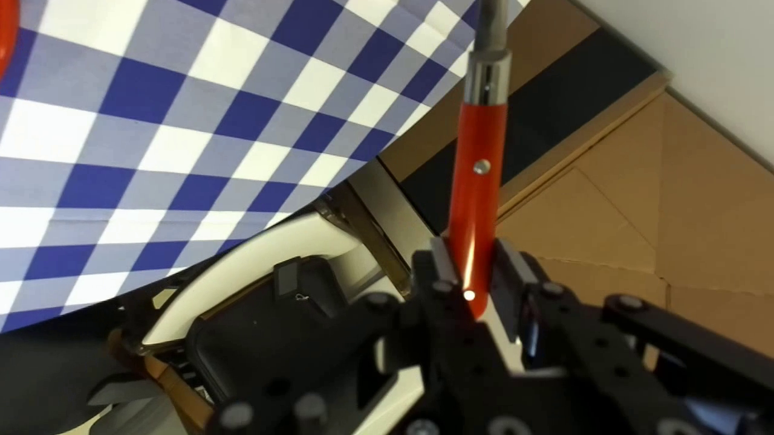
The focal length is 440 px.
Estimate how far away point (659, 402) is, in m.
0.079
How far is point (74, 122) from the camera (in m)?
0.272
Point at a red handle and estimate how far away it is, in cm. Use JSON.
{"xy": [482, 118], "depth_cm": 14.1}
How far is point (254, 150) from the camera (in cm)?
37.9
